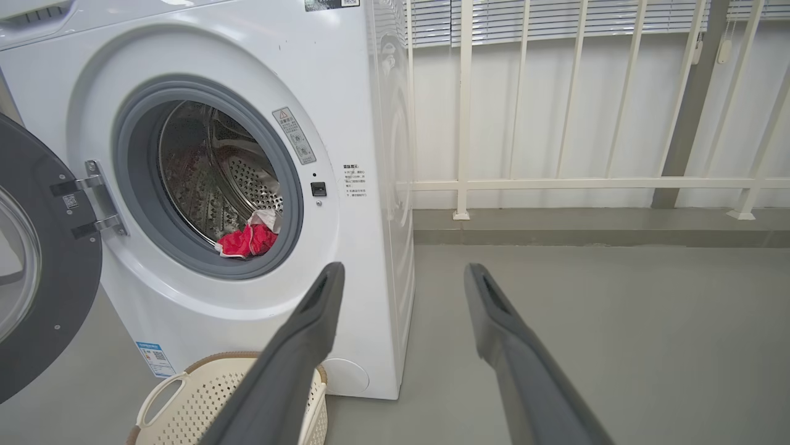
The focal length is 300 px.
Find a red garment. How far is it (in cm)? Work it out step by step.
Position in the image: (245, 243)
Endpoints: (221, 256), (271, 231)
Apparent span = √((271 − 221)² + (256 − 231)²) = 56 px
True span ≈ 10.8 cm
Distance from the camera = focal length × true span ÷ apparent span = 300 × 10.8 ÷ 56 = 57.9 cm
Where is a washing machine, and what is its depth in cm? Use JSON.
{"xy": [141, 165], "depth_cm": 53.2}
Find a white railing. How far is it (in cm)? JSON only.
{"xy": [679, 183], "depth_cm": 123.2}
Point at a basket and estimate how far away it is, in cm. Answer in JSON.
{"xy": [176, 427], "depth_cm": 55.4}
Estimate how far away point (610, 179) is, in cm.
127.3
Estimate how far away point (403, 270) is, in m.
0.698
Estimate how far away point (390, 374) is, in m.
0.606
